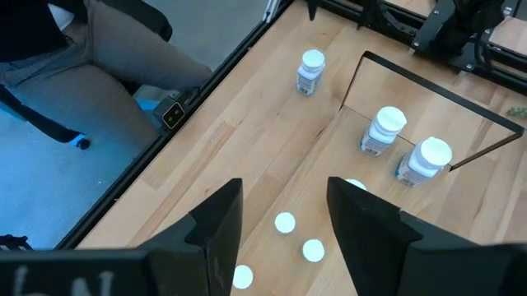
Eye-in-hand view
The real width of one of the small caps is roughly 2.6cm.
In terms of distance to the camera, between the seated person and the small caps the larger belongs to the seated person.
